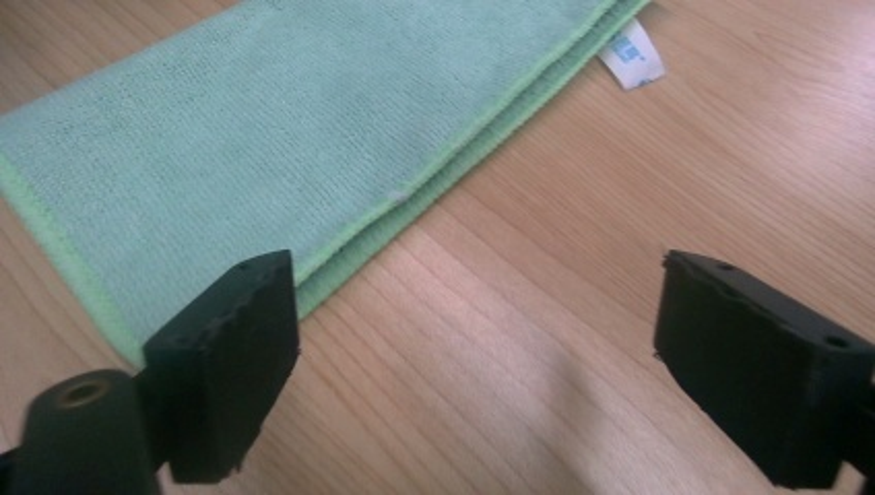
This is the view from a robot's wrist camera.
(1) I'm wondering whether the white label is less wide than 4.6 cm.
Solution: Yes
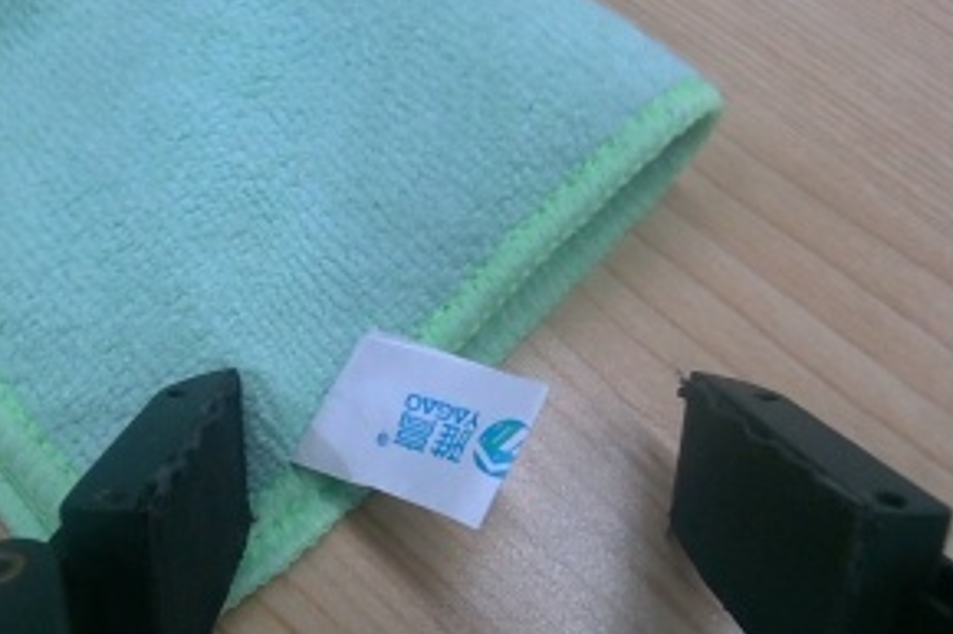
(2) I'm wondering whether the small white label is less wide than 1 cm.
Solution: No
